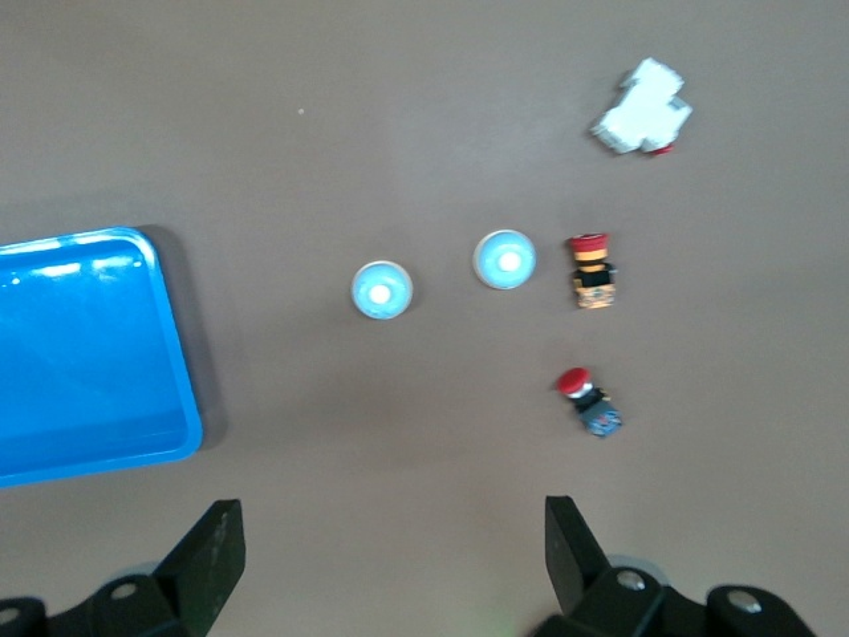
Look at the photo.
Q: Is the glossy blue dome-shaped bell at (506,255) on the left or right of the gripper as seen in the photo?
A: right
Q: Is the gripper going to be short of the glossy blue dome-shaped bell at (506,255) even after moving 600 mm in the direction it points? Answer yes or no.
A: no
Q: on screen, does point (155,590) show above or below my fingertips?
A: below
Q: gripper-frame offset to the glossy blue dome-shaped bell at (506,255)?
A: right: 95 mm, up: 84 mm, forward: 375 mm
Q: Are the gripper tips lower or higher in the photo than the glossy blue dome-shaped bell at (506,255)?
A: lower
